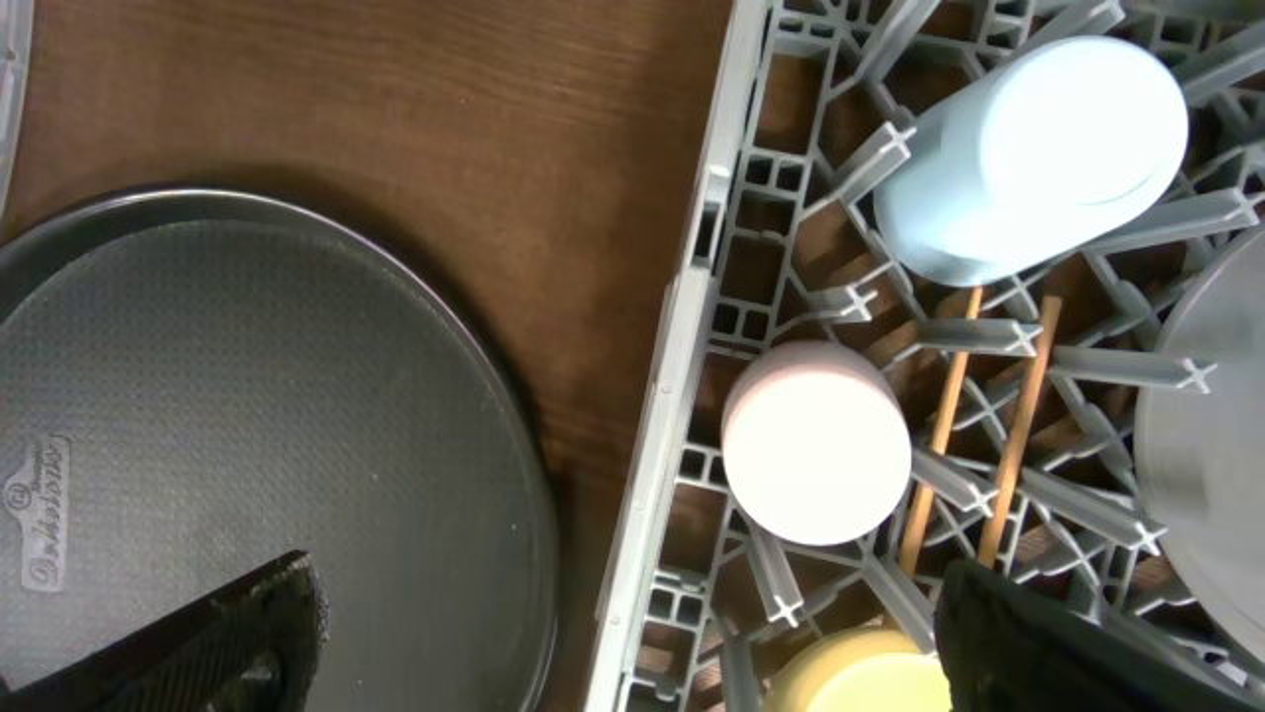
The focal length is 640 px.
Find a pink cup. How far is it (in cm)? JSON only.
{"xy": [815, 444], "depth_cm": 19.9}
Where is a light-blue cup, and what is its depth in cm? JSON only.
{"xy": [1028, 159], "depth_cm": 18.7}
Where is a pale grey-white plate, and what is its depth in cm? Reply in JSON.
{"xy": [1222, 455], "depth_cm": 22.5}
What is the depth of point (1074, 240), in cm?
19.6
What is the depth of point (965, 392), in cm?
28.2
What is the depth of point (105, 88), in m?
0.333
